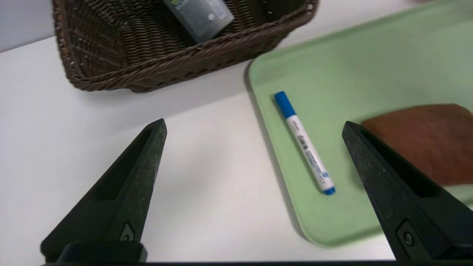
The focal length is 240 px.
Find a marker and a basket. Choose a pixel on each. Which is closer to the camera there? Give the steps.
Marker: pixel (319, 171), depth ≈ 28.7 cm
Basket: pixel (128, 48), depth ≈ 36.9 cm
Compare the depths: 28.7 < 36.9
Closer to the camera: marker
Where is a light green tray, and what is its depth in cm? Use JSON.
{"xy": [391, 65], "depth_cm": 33.1}
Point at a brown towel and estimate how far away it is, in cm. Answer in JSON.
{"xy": [426, 131], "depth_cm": 25.3}
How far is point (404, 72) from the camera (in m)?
0.327
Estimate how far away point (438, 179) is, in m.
0.248
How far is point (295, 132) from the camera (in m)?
0.305
